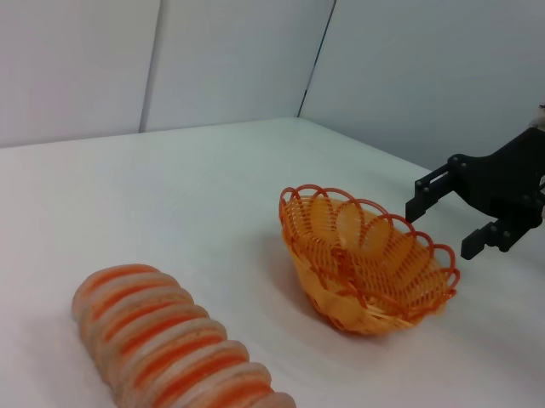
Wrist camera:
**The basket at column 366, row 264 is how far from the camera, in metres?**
About 0.426 metres.

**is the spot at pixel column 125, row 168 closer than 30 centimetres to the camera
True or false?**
False.

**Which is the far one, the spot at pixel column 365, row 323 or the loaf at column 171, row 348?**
The spot at pixel column 365, row 323.

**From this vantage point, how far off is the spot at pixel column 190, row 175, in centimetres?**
About 52.9 centimetres.

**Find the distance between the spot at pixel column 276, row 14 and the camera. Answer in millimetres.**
About 719 millimetres.

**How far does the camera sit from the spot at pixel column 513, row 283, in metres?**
About 0.512 metres.

